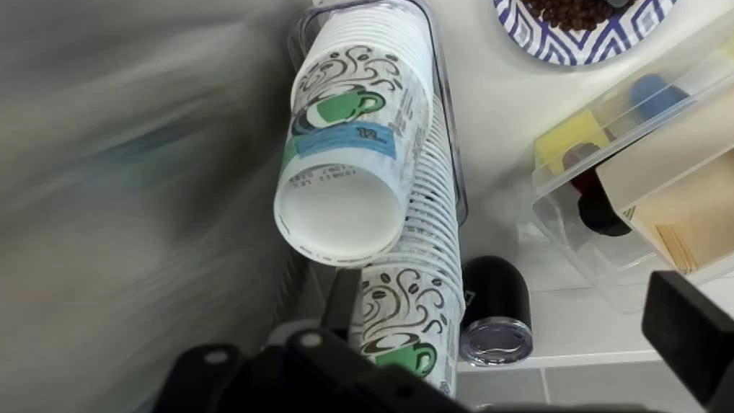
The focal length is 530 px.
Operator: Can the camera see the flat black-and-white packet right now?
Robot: No.
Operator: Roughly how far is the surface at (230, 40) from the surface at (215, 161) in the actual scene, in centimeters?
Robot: About 8.1 centimetres.
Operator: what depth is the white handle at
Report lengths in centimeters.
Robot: I can't see the white handle here.
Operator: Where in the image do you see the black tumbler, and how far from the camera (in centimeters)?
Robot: (496, 299), 57.2 centimetres
